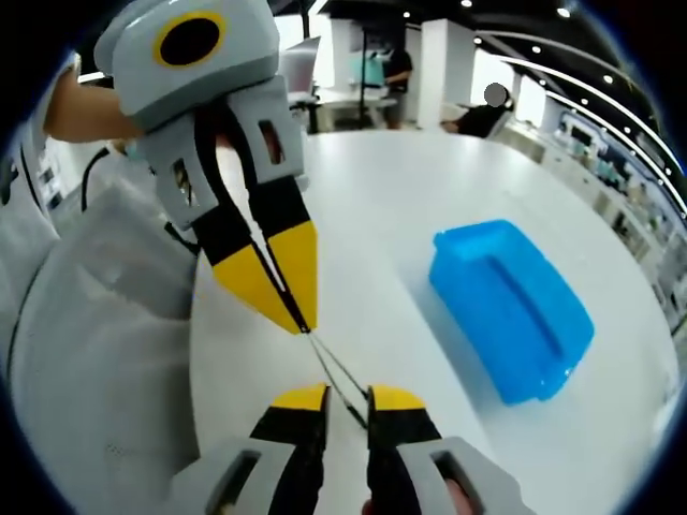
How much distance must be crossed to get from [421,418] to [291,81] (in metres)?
0.906

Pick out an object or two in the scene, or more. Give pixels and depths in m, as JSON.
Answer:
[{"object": "tweezers", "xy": [355, 415], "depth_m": 0.143}]

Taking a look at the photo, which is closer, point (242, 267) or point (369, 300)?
point (242, 267)

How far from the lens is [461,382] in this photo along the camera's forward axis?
0.510 ft

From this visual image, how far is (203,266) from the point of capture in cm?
24.3

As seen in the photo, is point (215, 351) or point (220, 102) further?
point (215, 351)

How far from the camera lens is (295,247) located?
0.097m

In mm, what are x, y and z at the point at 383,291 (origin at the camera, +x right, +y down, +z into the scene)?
(36, 17, 219)

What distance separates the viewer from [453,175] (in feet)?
1.353

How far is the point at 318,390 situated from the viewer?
0.096 meters

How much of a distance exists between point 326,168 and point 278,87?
353mm

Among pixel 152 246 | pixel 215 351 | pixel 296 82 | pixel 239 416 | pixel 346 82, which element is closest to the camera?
pixel 239 416

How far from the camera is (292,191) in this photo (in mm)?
93

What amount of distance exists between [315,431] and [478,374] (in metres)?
0.160

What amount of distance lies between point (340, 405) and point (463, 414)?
0.098 m

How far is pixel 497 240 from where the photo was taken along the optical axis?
22.8 cm

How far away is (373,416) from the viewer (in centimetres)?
7.8

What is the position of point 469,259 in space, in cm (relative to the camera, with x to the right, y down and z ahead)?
(14.2, -1.7, 23.5)
